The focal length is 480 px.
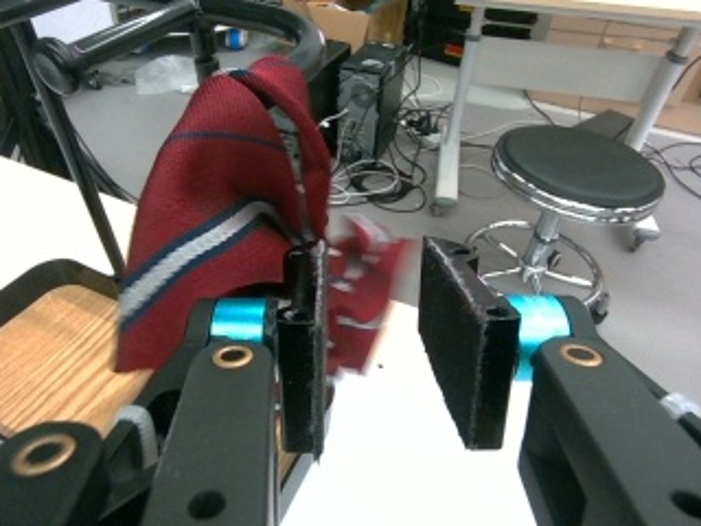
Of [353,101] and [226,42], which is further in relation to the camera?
[226,42]

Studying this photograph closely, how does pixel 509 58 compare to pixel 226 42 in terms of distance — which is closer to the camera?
pixel 509 58

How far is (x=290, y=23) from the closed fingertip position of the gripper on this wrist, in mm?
74

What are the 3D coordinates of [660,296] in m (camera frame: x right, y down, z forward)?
(0.875, 0.096, 1.386)

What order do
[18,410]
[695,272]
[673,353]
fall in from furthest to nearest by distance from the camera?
[695,272] > [673,353] > [18,410]

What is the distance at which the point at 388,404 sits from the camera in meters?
0.26

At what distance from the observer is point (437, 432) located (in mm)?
247

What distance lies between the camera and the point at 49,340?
0.26 m

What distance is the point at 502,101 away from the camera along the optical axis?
7.545 feet

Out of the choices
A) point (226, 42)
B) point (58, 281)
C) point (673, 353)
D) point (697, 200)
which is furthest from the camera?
point (226, 42)

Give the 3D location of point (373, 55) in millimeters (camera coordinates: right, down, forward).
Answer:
(78, -716, 1648)

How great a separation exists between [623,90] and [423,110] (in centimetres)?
73.8

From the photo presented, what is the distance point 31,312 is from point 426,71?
8.244ft

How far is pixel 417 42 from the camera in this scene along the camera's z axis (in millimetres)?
2525

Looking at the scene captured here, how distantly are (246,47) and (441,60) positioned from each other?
1.10 metres

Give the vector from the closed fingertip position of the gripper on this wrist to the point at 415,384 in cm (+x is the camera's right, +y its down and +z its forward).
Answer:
(3.3, 6.2, 15.6)

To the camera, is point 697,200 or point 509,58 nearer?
point 509,58

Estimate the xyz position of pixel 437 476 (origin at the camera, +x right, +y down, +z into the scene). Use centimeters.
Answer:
(4.1, 10.2, 23.0)

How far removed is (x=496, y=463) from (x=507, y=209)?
146.0 cm

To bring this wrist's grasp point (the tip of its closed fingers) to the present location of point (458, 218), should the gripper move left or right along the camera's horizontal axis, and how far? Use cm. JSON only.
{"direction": "right", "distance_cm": 34.2}

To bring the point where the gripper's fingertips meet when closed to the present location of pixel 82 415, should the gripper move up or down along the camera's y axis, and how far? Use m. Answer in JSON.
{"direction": "down", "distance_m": 0.068}

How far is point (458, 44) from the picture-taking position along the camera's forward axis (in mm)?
2524

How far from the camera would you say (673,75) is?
146.7cm

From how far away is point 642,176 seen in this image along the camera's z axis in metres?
0.93

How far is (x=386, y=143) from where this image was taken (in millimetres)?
1825

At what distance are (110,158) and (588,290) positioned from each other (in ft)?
5.42

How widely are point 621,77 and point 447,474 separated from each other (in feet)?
5.57
